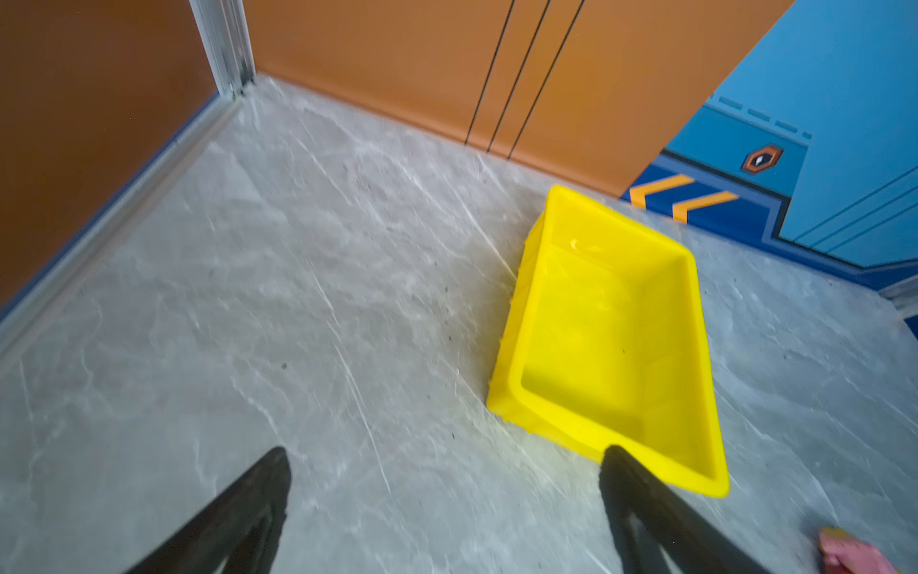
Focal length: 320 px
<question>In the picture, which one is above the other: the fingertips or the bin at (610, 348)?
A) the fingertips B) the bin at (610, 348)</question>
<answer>B) the bin at (610, 348)</answer>
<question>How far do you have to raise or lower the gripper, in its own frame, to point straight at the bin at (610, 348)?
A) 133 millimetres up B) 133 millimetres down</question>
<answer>B) 133 millimetres down</answer>
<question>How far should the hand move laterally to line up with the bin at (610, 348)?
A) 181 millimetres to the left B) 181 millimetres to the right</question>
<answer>B) 181 millimetres to the right</answer>
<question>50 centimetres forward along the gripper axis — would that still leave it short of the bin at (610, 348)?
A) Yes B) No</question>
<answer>B) No</answer>
